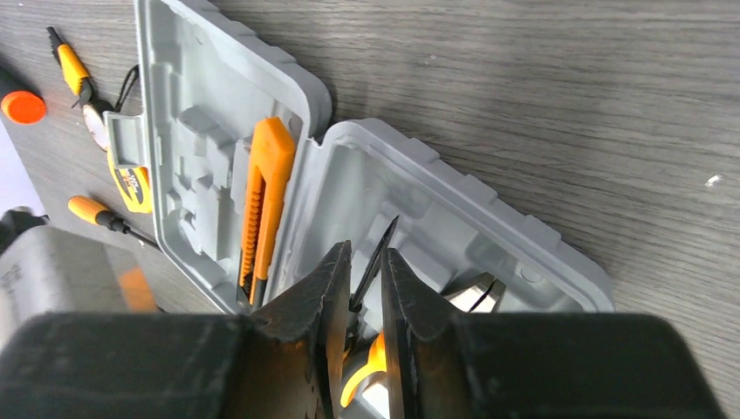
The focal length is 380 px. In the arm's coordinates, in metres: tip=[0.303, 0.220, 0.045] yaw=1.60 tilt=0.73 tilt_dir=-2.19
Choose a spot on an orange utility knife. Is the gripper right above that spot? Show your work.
Orange utility knife: pixel (273, 144)
Where the gripper would land: (390, 233)
Error right in the picture ≈ -0.053 m
Error up in the picture ≈ 0.034 m
Picture right, in the arm's axes = (cos(yaw), sin(yaw)) = (cos(1.60), sin(1.60)) = (-0.029, 1.000)
Picture up, in the arm's axes = (-sin(yaw), cos(yaw)) = (-1.000, -0.029)
Move = error right × picture right + error up × picture up = -0.053 × (-0.029, 1.000) + 0.034 × (-1.000, -0.029) = (-0.032, -0.054) m
New position = tip + move = (0.303, 0.220) + (-0.032, -0.054) = (0.271, 0.166) m
Length of the move = √((-0.032)² + (-0.054)²) = 0.063 m
Lined up (within 0.02 m)? 0.063 ≥ 0.02, so no
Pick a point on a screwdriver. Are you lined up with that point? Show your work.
Screwdriver: pixel (83, 205)
Where the gripper would land: (390, 233)
Error right in the picture ≈ -0.388 m
Error up in the picture ≈ -0.095 m (measured in the arm's xy plane; from this camera angle, the point appears above the landing spot)
Picture right, in the arm's axes = (cos(yaw), sin(yaw)) = (cos(1.60), sin(1.60)) = (-0.029, 1.000)
Picture up, in the arm's axes = (-sin(yaw), cos(yaw)) = (-1.000, -0.029)
Move = error right × picture right + error up × picture up = -0.388 × (-0.029, 1.000) + (-0.095) × (-1.000, -0.029) = (0.106, -0.385) m
New position = tip + move = (0.303, 0.220) + (0.106, -0.385) = (0.409, -0.165) m
Length of the move = √(0.106² + (-0.385)²) = 0.399 m
Lined up (within 0.02 m)? 0.399 ≥ 0.02, so no
